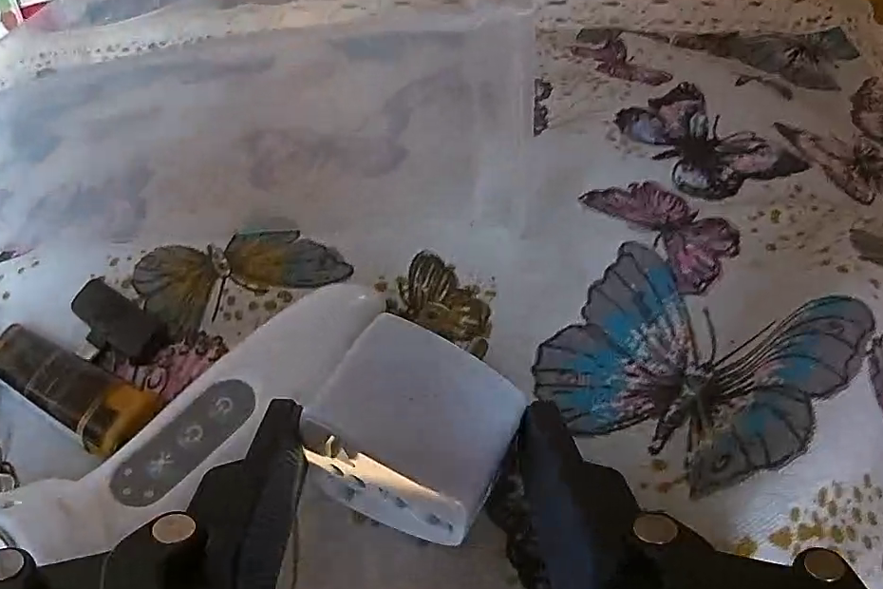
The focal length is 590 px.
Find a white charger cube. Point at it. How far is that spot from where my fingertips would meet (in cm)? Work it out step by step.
Where the fingertips would meet: at (415, 437), depth ≈ 12.9 cm
White charger cube: at (411, 427), depth ≈ 10.1 cm
Forward = object depth - fingertip depth = 10.1 - 12.9 = -2.8 cm
Right of the fingertips ≈ -0.1 cm
Down from the fingertips ≈ -1.0 cm
Total distance = √(forward² + right² + down²) = √((-2.8)² + (-0.1)² + (-1.0)²) = 3.0 cm
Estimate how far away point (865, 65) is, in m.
0.235
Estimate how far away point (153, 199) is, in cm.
19.3
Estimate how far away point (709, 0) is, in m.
0.297
